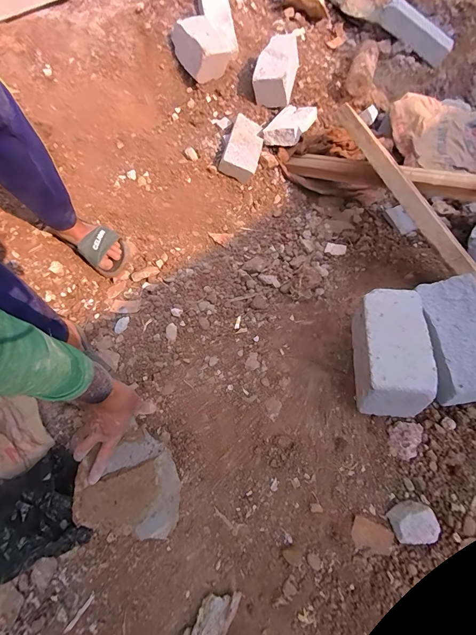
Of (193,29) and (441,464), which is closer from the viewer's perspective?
(441,464)

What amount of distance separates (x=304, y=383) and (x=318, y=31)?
57.88 inches

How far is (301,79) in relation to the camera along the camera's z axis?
1155 mm

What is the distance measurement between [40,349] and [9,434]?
0.426 metres

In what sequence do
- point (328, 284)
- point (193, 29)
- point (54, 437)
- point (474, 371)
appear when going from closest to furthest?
point (474, 371) < point (54, 437) < point (328, 284) < point (193, 29)

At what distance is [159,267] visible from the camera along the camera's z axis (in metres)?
0.880

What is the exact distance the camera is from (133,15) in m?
1.131

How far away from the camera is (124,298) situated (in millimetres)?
859

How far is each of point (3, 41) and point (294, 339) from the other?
1356 mm

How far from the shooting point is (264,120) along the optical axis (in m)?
1.082

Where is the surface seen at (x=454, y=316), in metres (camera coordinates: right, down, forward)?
(0.381, -0.002, 0.556)

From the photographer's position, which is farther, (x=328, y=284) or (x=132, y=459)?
(x=328, y=284)

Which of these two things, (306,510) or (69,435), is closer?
(306,510)

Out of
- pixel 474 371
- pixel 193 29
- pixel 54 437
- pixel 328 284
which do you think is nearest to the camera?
pixel 474 371

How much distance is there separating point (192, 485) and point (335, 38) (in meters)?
1.693

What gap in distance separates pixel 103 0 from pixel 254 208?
1.023 m

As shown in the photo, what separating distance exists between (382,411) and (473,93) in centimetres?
162.5

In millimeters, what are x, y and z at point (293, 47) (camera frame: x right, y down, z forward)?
(188, -909, 1063)

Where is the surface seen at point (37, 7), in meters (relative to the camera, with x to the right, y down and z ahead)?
(-0.703, -1.086, 1.105)

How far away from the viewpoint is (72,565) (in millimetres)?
549

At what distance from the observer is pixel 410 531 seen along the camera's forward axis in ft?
1.592

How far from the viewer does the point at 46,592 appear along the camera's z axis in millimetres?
535

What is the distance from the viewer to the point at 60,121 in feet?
3.350
